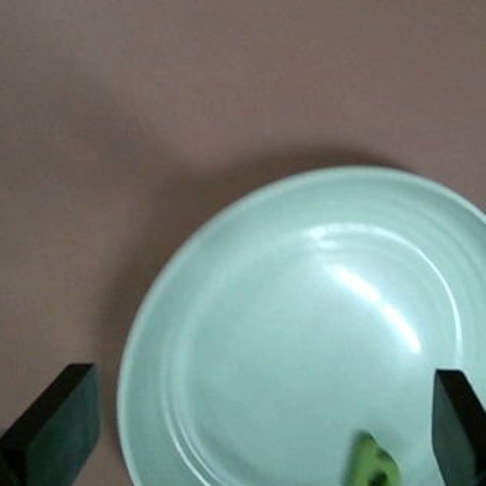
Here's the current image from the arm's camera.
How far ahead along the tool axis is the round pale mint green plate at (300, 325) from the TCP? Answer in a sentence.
The round pale mint green plate at (300, 325) lies ahead of the gripper tips, along the gripper axis, by 10 cm.
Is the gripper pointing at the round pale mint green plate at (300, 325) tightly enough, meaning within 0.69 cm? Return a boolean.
false
